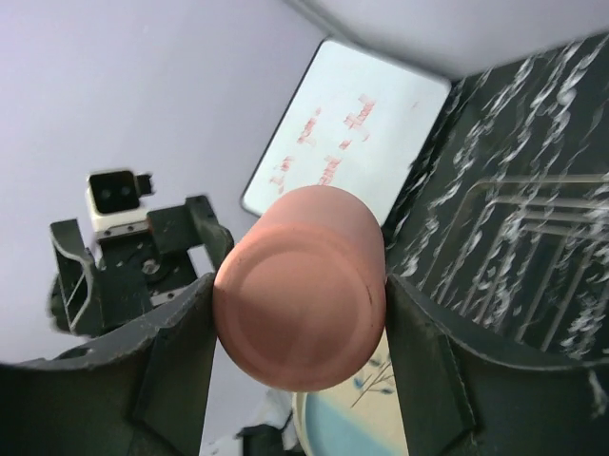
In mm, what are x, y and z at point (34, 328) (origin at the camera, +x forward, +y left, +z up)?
(724, 538, -189)

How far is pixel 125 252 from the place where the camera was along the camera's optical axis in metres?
0.350

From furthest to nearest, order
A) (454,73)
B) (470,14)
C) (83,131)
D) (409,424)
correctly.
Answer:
(454,73) → (83,131) → (470,14) → (409,424)

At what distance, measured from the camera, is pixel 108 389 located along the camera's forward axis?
61 millimetres

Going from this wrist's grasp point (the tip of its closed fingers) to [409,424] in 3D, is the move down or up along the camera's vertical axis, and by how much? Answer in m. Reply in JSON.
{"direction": "down", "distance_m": 0.038}

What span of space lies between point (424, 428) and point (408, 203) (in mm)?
676

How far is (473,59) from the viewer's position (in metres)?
0.708

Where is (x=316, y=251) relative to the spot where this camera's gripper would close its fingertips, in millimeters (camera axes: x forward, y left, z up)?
(-29, -4, 13)

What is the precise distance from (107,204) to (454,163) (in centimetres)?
56.5

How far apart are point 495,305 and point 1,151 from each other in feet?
2.770

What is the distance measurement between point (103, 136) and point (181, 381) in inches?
29.16

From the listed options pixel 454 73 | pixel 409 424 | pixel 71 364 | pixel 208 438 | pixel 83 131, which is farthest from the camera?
pixel 208 438

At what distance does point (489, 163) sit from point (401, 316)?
560 millimetres

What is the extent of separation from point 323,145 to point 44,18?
1.784ft

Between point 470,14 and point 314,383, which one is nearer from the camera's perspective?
point 314,383

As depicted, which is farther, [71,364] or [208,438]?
[208,438]

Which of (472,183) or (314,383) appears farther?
(472,183)

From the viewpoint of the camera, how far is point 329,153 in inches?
30.43

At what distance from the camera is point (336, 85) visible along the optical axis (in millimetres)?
783

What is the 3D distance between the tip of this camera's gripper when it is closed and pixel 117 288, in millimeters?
243

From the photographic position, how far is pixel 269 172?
0.789m

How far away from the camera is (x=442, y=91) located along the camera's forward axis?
2.460 feet

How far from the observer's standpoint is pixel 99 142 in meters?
0.703

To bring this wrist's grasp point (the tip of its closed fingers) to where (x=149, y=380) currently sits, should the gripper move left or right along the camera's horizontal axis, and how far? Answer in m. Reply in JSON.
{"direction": "left", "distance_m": 0.031}

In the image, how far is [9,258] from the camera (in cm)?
69.3

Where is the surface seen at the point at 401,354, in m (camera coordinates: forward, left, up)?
(0.118, -0.030, -0.039)

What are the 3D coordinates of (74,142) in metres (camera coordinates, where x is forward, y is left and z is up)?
(0.691, 0.438, 0.167)
